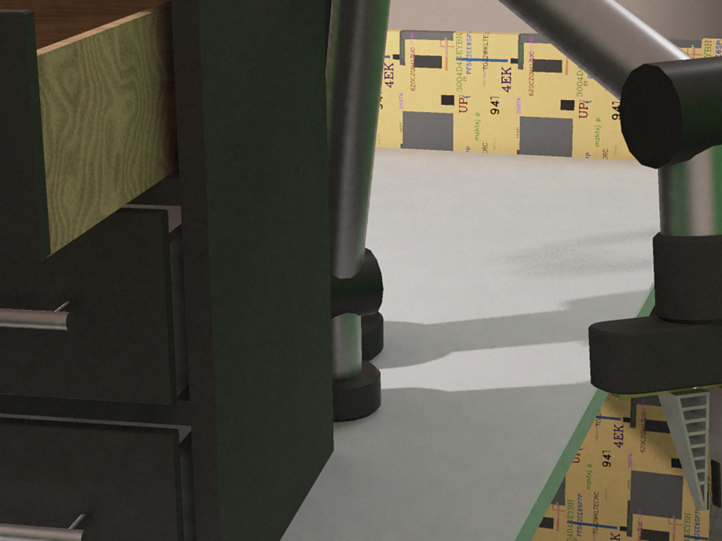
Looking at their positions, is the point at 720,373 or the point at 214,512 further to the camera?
the point at 214,512

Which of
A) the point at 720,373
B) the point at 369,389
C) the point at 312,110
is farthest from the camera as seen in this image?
the point at 369,389

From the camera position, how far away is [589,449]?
100.40 inches

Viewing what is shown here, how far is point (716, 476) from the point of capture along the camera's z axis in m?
0.968

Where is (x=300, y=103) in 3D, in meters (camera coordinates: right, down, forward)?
(-0.044, -0.121, 1.186)

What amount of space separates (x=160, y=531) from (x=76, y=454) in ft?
0.235

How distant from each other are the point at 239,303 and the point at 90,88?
23.7 centimetres

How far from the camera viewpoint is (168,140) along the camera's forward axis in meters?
0.985

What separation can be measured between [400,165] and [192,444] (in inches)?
55.54

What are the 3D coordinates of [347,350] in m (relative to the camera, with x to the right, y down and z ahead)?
(-0.011, 0.069, 1.407)

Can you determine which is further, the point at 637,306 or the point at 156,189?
the point at 637,306

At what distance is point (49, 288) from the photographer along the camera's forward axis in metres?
1.001

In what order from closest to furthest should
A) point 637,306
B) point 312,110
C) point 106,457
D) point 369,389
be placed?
point 106,457, point 312,110, point 369,389, point 637,306

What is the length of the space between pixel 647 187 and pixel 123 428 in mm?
1350

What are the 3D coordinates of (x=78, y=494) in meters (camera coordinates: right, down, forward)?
(-0.179, 0.142, 1.036)

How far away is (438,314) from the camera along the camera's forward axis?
1.699m

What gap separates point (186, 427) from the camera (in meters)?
1.349

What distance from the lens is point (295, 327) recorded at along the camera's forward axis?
1201 mm

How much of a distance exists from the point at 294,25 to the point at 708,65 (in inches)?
13.52

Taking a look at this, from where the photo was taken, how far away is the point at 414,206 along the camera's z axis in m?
2.152

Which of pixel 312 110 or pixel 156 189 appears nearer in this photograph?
pixel 156 189

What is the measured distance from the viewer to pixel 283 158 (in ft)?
3.759

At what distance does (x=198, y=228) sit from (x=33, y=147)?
21.0 centimetres
